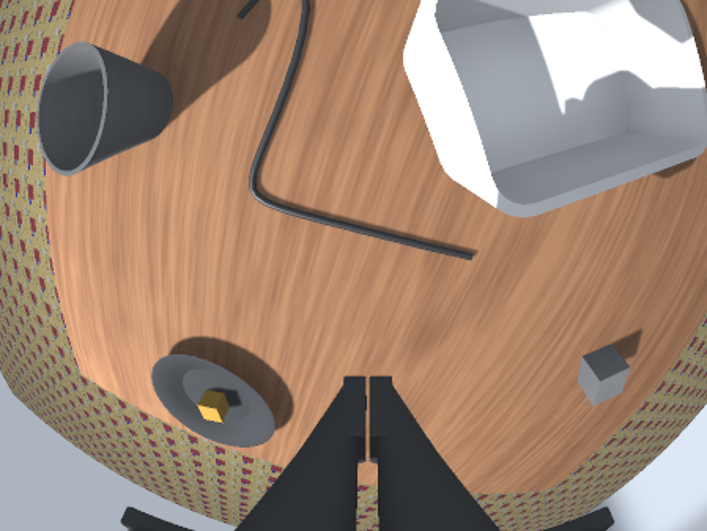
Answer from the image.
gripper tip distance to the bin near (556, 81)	214 mm.
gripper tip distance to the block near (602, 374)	256 mm.
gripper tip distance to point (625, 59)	265 mm.
